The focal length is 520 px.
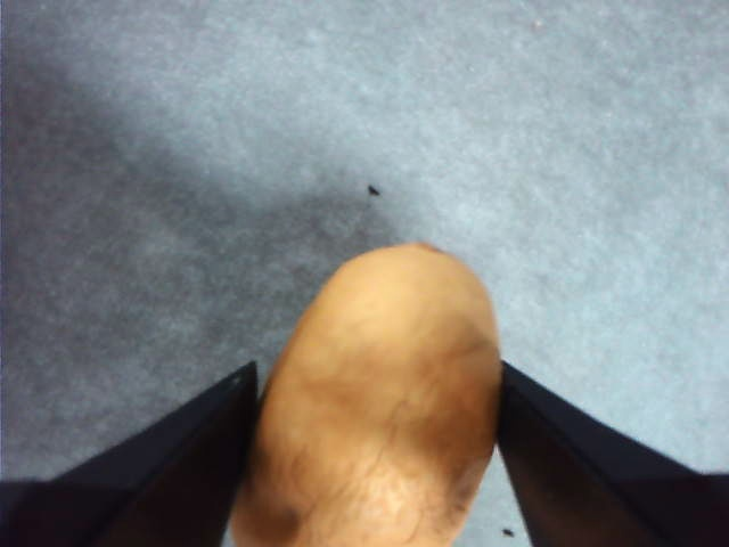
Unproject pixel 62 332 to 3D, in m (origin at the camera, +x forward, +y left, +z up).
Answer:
(0.145, 0.087, -0.016)

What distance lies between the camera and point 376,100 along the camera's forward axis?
151 millimetres

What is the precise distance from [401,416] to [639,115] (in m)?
0.131

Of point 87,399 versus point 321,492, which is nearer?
point 321,492

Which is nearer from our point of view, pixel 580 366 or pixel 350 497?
pixel 350 497

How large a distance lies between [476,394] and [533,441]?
0.014 metres

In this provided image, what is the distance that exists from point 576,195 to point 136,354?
142mm

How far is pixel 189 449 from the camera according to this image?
0.299 feet

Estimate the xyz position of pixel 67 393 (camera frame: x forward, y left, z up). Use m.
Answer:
(0.147, 0.086, -0.034)

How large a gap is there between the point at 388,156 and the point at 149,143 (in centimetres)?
6.7

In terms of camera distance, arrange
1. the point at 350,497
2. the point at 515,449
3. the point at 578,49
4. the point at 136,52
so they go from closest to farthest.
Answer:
the point at 350,497, the point at 515,449, the point at 136,52, the point at 578,49

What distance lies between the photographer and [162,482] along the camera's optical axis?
8.3 centimetres

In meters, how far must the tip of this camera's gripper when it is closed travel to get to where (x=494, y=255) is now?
0.059

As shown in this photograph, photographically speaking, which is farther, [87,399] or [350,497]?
[87,399]

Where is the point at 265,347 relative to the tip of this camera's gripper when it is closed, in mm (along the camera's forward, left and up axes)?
(22, 32, 5)

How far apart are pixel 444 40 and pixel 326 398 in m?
0.111

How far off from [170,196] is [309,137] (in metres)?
0.042

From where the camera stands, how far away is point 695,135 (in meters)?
0.170

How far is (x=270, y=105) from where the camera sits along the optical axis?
0.147 m

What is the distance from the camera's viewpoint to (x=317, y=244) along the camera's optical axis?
15.3cm

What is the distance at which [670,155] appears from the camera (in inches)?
6.66

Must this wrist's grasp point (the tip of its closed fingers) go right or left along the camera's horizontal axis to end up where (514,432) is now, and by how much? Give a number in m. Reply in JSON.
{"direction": "right", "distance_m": 0.031}

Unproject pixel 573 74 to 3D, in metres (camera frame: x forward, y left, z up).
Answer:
(0.160, -0.062, 0.062)

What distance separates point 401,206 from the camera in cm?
15.6

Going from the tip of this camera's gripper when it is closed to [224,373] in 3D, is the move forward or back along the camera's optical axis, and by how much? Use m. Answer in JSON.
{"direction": "forward", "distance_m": 0.021}

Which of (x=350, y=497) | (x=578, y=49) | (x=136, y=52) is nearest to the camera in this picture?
(x=350, y=497)

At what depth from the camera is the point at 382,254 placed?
0.117 m
